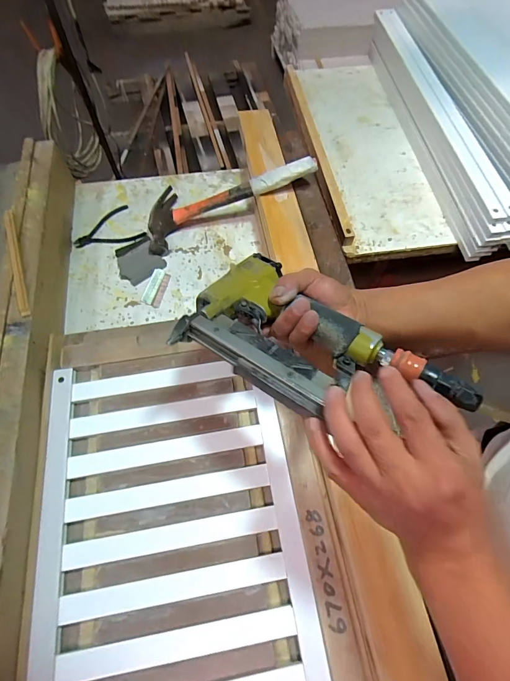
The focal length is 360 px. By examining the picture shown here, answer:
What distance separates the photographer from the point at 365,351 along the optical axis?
324 mm

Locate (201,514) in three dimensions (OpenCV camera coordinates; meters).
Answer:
(-0.060, 0.193, 0.397)

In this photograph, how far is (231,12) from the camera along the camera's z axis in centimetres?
213.5

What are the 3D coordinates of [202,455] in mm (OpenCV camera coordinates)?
(-62, 137, 426)

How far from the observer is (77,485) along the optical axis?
16.22 inches

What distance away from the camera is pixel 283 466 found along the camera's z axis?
41.9 cm

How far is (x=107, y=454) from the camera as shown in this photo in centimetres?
42.4

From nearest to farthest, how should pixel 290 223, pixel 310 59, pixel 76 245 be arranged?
pixel 290 223, pixel 76 245, pixel 310 59

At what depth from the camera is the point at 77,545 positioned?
384mm

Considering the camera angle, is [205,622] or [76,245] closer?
[205,622]

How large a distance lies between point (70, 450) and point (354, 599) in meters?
0.35

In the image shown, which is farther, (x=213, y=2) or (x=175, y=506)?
(x=213, y=2)

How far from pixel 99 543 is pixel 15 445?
0.453 feet

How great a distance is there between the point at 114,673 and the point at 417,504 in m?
0.34

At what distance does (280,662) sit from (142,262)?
0.54 meters

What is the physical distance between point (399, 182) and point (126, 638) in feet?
2.64

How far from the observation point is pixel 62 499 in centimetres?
40.4

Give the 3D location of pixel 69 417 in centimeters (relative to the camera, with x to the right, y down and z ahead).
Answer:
(-23.1, 9.5, 44.5)

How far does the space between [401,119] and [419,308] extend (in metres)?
0.63

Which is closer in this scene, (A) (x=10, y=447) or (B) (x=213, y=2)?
(A) (x=10, y=447)

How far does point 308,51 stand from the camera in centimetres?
175.6

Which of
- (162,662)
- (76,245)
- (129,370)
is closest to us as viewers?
(162,662)

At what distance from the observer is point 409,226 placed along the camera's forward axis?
646mm
